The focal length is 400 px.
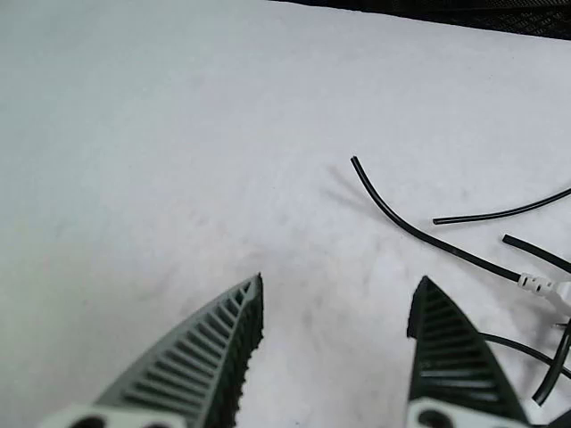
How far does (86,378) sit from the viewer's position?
0.19 metres

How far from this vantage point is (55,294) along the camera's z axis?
0.21m

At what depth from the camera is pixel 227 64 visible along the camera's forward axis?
30.7 centimetres

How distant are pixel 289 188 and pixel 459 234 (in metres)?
0.10

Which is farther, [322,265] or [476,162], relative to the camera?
[476,162]

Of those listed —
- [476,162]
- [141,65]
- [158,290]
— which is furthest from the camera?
[141,65]

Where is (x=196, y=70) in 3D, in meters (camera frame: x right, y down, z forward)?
(-0.059, -0.103, 0.304)

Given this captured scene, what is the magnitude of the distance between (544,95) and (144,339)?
30.5 centimetres

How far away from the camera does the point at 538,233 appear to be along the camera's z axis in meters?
0.23

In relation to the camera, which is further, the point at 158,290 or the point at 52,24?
the point at 52,24

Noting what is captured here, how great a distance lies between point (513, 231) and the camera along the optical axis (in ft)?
0.76

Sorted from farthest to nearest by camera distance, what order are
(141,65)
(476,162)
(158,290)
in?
1. (141,65)
2. (476,162)
3. (158,290)

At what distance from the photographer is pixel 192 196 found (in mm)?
246

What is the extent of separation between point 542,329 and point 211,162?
0.669 ft

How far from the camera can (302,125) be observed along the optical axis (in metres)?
0.28

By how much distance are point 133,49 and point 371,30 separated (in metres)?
0.19

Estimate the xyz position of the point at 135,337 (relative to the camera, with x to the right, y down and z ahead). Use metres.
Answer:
(-0.070, 0.064, 0.202)

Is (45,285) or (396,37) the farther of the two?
(396,37)

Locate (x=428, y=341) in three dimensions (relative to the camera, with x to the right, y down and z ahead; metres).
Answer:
(0.035, 0.031, 0.094)

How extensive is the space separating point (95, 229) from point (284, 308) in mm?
118

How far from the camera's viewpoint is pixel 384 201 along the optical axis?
242 mm

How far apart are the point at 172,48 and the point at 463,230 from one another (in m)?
0.25

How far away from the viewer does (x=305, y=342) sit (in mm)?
198
